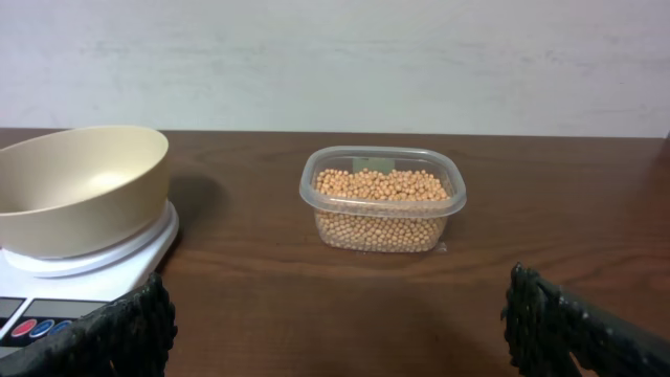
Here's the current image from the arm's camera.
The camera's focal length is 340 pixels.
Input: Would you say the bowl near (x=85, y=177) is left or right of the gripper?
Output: It's left for the bowl near (x=85, y=177).
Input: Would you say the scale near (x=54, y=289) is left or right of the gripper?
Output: It's left for the scale near (x=54, y=289).
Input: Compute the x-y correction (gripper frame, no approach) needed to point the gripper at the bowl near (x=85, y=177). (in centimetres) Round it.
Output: The alignment correction needed for the bowl near (x=85, y=177) in the end effector's frame is 27 cm to the left and 7 cm down.
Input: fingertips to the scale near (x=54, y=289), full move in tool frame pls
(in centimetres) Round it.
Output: Move 23 cm to the left, 13 cm down and 15 cm forward.
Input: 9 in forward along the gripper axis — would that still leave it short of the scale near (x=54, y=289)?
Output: no
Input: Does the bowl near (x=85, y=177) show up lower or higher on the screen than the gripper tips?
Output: The bowl near (x=85, y=177) is higher in the camera image.
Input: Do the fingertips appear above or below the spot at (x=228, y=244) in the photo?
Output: In the photo, the fingertips are below the spot at (x=228, y=244).
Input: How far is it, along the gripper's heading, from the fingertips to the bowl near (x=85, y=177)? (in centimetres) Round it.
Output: 27 cm more.
